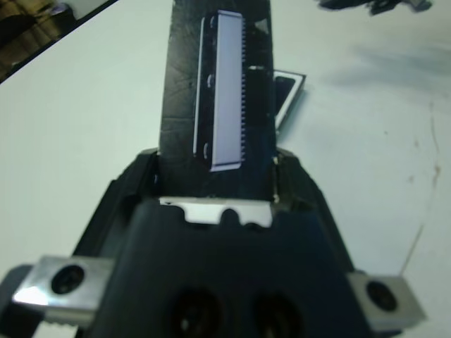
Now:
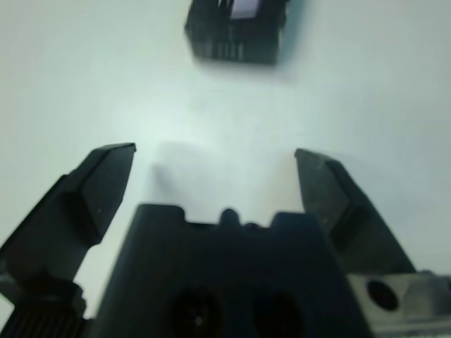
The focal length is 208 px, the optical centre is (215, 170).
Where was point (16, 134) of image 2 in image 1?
[134, 150]
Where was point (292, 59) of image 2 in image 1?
[288, 145]
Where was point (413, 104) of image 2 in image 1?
[348, 179]
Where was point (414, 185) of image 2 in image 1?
[340, 219]
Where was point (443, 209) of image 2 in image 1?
[356, 235]
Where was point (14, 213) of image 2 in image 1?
hidden
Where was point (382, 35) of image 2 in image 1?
[338, 142]
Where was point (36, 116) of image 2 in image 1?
[148, 144]
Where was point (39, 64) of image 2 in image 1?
[155, 119]
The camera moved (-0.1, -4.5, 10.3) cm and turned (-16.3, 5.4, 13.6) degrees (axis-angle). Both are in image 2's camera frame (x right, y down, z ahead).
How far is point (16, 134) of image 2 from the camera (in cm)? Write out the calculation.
Same point in image 1: (134, 150)
Lens distortion: small
With the camera's turn undone = (134, 150) rotated by (16.3, -5.4, -13.6) degrees = (95, 110)
Disparity in x = 95 − 16 = 79 px
Pixels from centre = 95 − 215 = -120 px
Depth = (focal length × move right − pixels from centre × move ahead) ÷ disparity = (208 × (-0.1) − (-120) × 10.3) ÷ 79 = (-20.8 − (-1236)) ÷ 79 = 1215.2 ÷ 79 = 15.4 cm
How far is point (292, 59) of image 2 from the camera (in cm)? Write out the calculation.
Same point in image 1: (288, 145)
Lens distortion: small
With the camera's turn undone = (288, 145) rotated by (16.3, -5.4, -13.6) degrees = (257, 67)
Disparity in x = 257 − 292 = -35 px
Pixels from centre = 257 − 215 = 42 px
Depth = (focal length × move right − pixels from centre × move ahead) ÷ disparity = (208 × (-0.1) − 42 × 10.3) ÷ (-35) = (-20.8 − 432.6) ÷ (-35) = -453.4 ÷ (-35) = 13.0 cm
